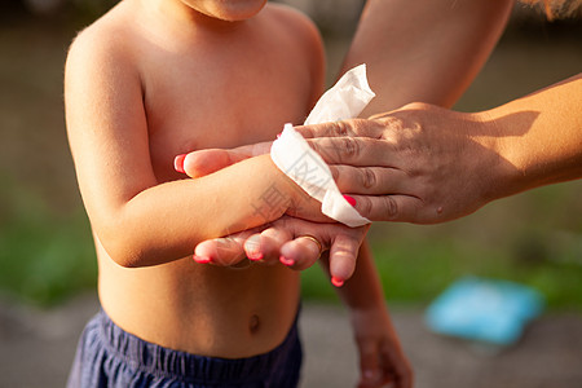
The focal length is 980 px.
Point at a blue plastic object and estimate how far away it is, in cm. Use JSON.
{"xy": [484, 311], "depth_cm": 152.8}
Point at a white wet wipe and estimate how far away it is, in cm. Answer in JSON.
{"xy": [312, 161], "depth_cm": 73.3}
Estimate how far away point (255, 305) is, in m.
0.89
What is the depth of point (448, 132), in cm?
81.8
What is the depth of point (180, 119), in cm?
80.7
